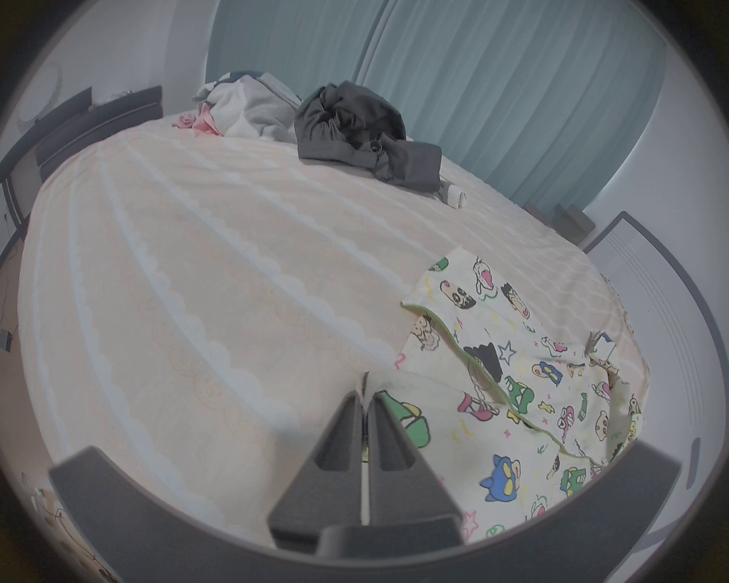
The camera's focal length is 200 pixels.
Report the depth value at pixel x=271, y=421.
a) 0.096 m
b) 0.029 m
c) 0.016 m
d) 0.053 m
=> a) 0.096 m
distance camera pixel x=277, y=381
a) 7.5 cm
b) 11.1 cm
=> b) 11.1 cm
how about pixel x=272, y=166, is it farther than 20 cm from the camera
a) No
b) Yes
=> b) Yes
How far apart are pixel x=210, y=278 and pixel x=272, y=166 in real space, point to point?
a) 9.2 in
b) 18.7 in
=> a) 9.2 in
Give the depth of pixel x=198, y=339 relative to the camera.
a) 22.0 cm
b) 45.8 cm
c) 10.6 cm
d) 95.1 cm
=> c) 10.6 cm
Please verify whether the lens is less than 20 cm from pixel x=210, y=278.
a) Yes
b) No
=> a) Yes
